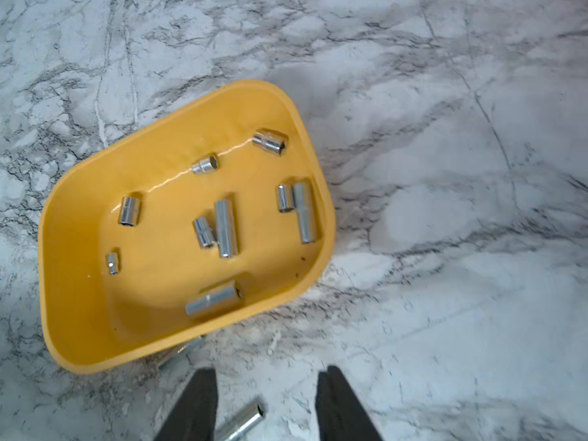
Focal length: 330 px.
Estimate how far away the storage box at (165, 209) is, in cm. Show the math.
True size ≈ 16.7 cm
Edges: (135, 132), (213, 331)
Size in pixels = √((213 - 135)² + (331 - 132)²) = 214 px
Distance = focal length × true size / size in pixels = 330 × 16.7 / 214 = 25.8 cm
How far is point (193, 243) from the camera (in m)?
0.309
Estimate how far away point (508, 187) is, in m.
0.242
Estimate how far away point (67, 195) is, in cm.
30.0
